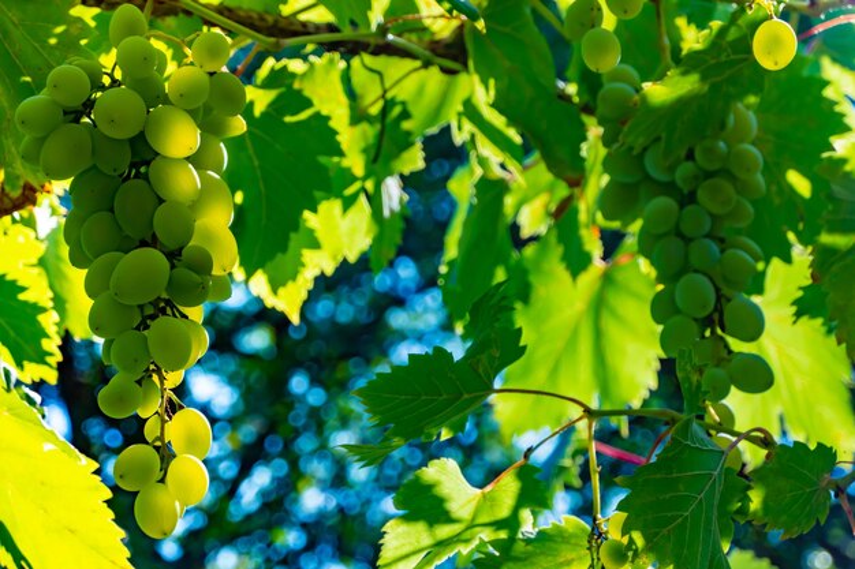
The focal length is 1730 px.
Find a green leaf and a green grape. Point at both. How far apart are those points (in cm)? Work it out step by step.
Green leaf: pixel (579, 339), depth ≈ 95.5 cm
Green grape: pixel (139, 276), depth ≈ 56.2 cm
Difference across the image ≈ 18.0 cm
Depth difference = 95.5 - 56.2 = 39.3 cm
Straight-line distance = sqrt(difference across the image^2 + depth difference^2) = sqrt(18.0^2 + 39.3^2) = 43.2 cm
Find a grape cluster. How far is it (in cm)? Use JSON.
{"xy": [693, 235], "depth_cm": 72.6}
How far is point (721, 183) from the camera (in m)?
0.73
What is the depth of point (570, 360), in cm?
95.0
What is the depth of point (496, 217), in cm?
91.8
